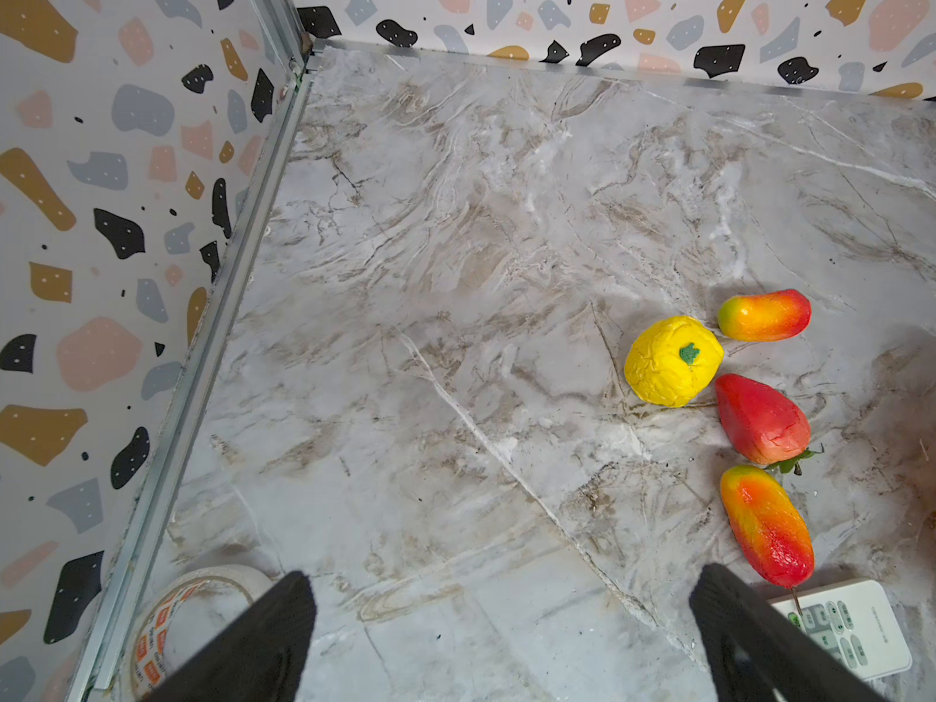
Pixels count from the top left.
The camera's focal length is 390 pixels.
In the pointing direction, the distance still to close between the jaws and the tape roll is 91 millimetres.
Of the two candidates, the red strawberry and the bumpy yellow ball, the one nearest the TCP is the bumpy yellow ball.
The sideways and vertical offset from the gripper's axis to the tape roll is 236 millimetres to the left and 191 millimetres down.
